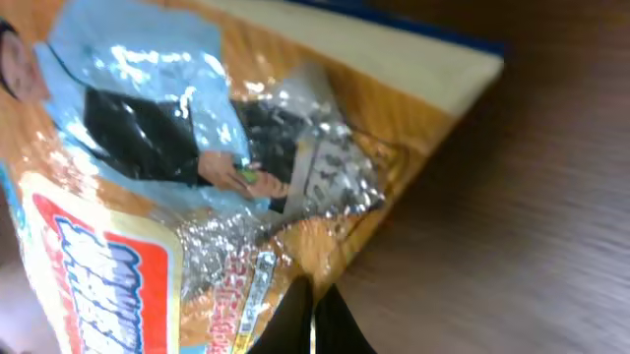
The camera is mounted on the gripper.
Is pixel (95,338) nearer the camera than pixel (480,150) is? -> Nope
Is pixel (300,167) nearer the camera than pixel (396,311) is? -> Yep
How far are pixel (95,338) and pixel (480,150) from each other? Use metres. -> 0.124 metres
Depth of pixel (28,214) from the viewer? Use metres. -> 0.085 metres
